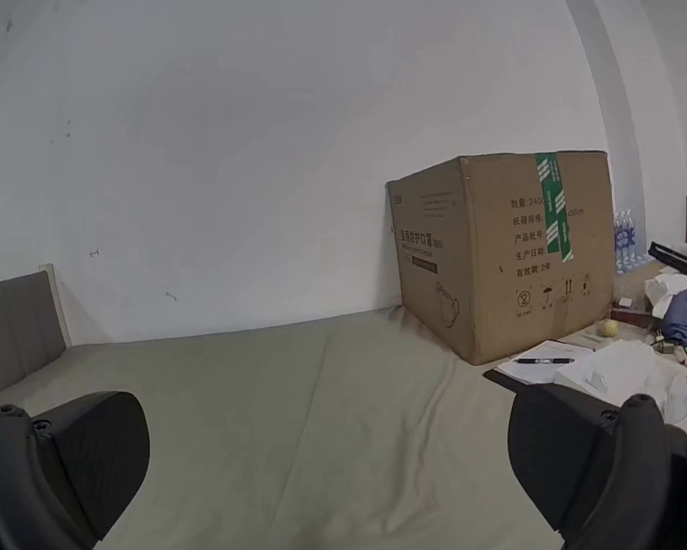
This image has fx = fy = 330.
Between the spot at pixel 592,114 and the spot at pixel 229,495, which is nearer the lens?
The spot at pixel 229,495

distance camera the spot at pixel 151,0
36.9 inches

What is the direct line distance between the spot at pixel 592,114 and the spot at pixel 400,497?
81.0 inches

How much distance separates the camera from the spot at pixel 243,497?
16.3 inches

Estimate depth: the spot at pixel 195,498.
15.9 inches

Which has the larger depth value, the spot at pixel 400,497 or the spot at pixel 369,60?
The spot at pixel 369,60

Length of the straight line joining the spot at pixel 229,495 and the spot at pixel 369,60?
57.4 inches

